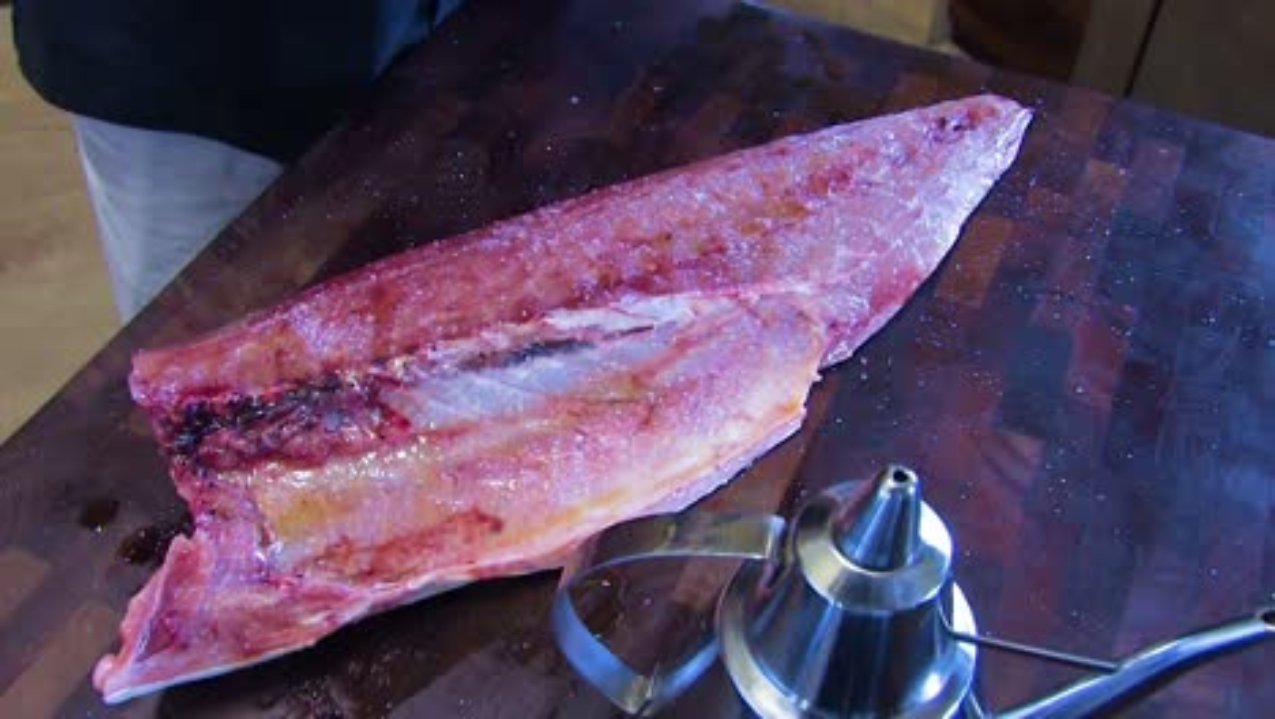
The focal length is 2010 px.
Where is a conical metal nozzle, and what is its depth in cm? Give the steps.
Position in the image: (884, 524)
Endpoints: (862, 565), (908, 469)
Size in pixels = sqrt((908 - 862)**2 + (565 - 469)**2) = 106 px
Physical size ~ 3.7 cm
Depth = focal length * physical size / size in pixels = 2010 * 3.7 / 106 = 70.2 cm
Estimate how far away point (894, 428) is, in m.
0.923
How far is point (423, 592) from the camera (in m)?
0.838
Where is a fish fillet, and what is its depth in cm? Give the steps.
Position in the image: (527, 382)
Endpoints: (93, 676), (1025, 121)
Size in pixels = sqrt((1025 - 93)**2 + (676 - 121)**2) = 1085 px
Physical size ~ 48.5 cm
Depth = focal length * physical size / size in pixels = 2010 * 48.5 / 1085 = 89.8 cm
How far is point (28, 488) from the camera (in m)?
0.864
